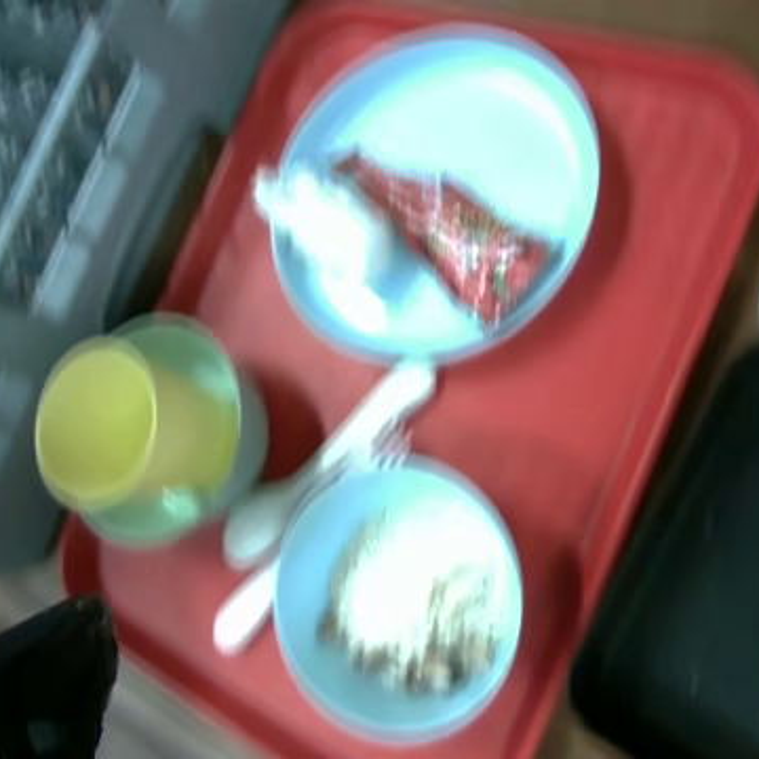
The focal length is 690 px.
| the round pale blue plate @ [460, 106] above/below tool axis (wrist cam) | 5.1 cm up. |
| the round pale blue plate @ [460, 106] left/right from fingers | 0.8 cm to the right. |
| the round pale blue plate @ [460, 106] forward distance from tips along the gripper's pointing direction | 33.7 cm. |
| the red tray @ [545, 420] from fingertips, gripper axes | 4.9 cm to the right, then 8.9 cm down, then 22.9 cm forward. |
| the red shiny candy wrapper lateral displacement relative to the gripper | 2.1 cm to the right. |
